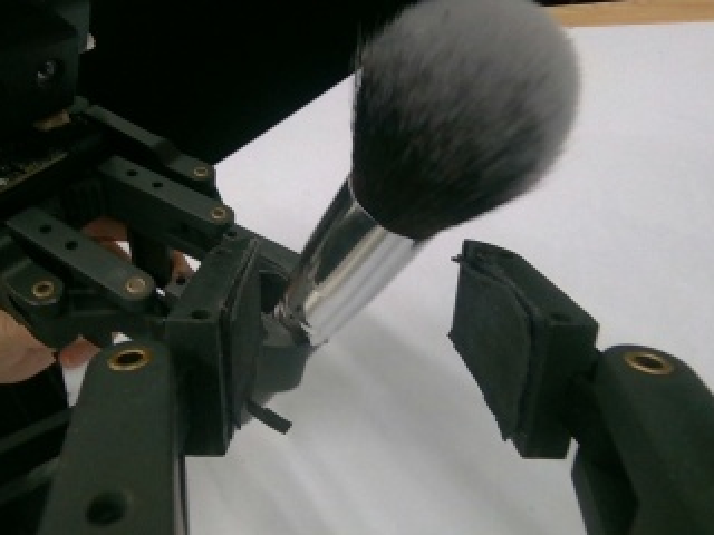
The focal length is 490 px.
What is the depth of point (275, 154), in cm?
47.3
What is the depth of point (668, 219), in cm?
22.3
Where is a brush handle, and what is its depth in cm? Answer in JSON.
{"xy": [355, 253], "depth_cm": 9.7}
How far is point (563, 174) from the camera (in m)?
0.278
